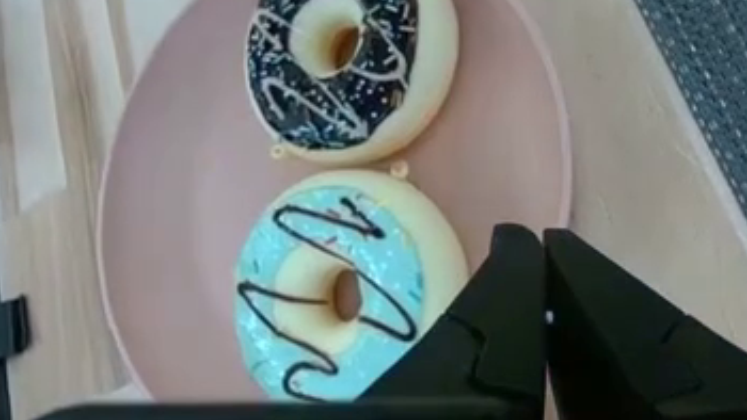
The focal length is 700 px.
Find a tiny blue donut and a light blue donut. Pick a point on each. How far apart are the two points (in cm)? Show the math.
Tiny blue donut: pixel (351, 271), depth ≈ 23.1 cm
Light blue donut: pixel (331, 218), depth ≈ 22.1 cm
Difference across the image ≈ 1.9 cm
Depth difference = 23.1 - 22.1 = 1.0 cm
Distance = sqrt(difference across the image^2 + depth difference^2) = sqrt(1.9^2 + 1.0^2) = 2.1 cm
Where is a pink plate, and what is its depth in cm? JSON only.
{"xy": [195, 180], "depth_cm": 28.6}
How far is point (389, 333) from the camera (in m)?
0.207
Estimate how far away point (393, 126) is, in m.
0.228
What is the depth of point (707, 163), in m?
0.215
